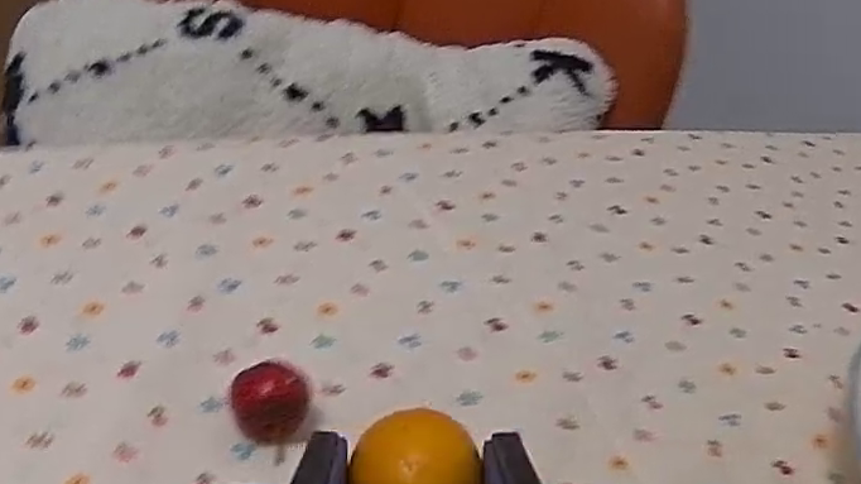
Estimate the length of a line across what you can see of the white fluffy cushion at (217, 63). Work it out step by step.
Real size ≈ 46.9 cm
Edges: (5, 69), (598, 53)
Size in pixels = √((598 − 5)² + (69 − 53)²) = 593 px
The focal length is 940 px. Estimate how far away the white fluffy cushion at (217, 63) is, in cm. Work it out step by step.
Depth = focal length × real size / size in pixels = 940 × 46.9 / 593 = 74.3 cm
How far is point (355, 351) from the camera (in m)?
0.342
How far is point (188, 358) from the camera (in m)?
0.324
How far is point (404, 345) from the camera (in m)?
0.348
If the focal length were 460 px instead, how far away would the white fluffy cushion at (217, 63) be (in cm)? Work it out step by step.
Depth = focal length × real size / size in pixels = 460 × 46.9 / 593 = 36.4 cm
